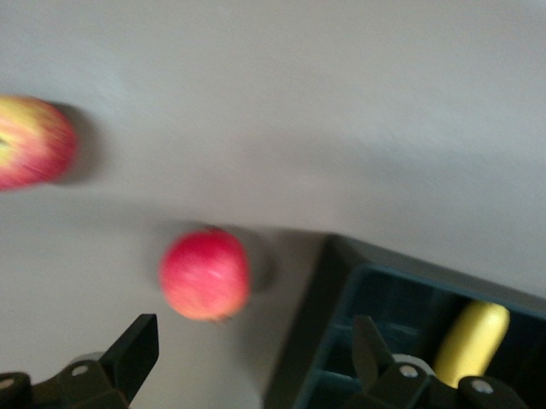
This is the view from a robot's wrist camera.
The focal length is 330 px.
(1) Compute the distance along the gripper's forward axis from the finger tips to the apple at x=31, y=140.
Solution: Around 0.079 meters forward.
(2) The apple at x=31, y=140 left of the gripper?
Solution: yes
